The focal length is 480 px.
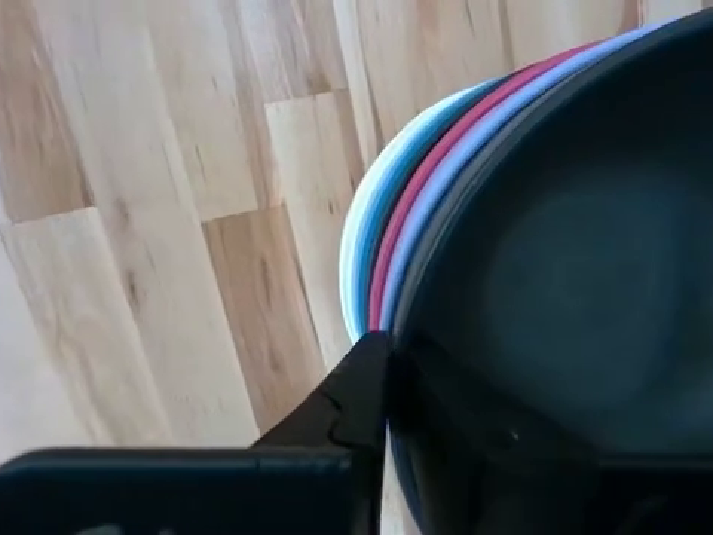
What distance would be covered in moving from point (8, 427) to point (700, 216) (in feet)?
0.99

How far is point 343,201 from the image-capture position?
0.835 feet

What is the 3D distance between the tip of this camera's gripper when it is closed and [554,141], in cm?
6.4

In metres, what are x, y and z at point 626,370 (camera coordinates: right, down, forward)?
(0.082, 0.031, 0.145)

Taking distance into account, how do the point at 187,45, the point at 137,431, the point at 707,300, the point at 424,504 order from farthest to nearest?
the point at 137,431
the point at 187,45
the point at 707,300
the point at 424,504

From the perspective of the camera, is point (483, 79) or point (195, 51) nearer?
point (195, 51)

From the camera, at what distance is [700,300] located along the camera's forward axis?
14.2cm

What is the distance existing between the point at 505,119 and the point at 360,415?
68 millimetres

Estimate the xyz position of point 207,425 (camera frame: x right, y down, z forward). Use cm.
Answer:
(-8.1, 8.6, 26.0)

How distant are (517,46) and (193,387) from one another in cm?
25.3

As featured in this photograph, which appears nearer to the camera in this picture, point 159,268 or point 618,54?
point 618,54

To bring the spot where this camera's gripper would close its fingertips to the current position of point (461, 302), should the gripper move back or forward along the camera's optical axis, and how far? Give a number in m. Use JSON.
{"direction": "forward", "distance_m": 0.020}

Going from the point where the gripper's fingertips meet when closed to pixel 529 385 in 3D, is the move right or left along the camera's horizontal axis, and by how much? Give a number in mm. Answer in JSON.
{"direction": "right", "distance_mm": 40}

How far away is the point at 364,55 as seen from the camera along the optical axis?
0.24 m

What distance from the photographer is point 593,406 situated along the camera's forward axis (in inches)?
5.67

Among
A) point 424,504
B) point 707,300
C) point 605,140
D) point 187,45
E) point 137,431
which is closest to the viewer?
point 424,504

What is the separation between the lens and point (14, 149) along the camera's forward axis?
0.21m

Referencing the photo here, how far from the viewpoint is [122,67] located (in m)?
0.22

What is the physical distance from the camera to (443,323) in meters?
0.13

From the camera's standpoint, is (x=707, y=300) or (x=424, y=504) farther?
(x=707, y=300)

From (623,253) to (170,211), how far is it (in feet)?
0.64

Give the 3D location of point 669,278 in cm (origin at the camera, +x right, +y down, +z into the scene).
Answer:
(9.2, 0.3, 14.0)

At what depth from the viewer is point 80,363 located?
238mm

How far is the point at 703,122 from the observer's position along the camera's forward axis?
119 millimetres

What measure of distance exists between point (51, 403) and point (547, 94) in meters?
0.26

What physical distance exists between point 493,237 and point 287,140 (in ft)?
0.48

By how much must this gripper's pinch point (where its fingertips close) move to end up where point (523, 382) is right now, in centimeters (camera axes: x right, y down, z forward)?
(3.8, 1.4, 3.0)
